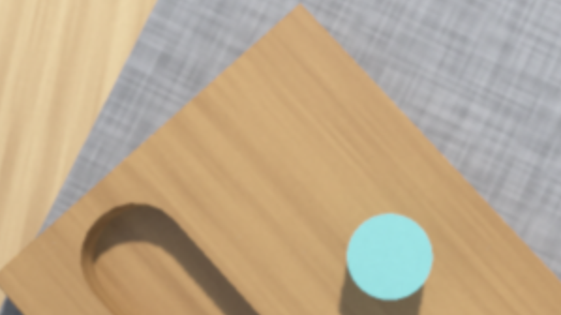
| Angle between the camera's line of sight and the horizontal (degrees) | 82 |
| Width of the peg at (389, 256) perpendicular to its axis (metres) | 0.023 |
